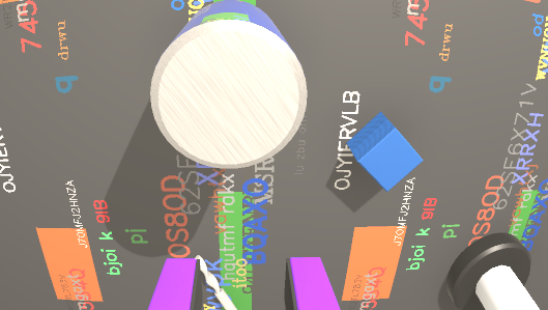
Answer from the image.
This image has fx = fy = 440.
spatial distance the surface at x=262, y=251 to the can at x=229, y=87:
21.3 cm.
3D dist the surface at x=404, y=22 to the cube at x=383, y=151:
9.2 cm.
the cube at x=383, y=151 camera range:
29.1 cm.
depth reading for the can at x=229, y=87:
17.6 cm.
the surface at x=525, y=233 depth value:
37.9 cm.
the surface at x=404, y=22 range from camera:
29.0 cm.
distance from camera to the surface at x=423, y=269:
38.4 cm.
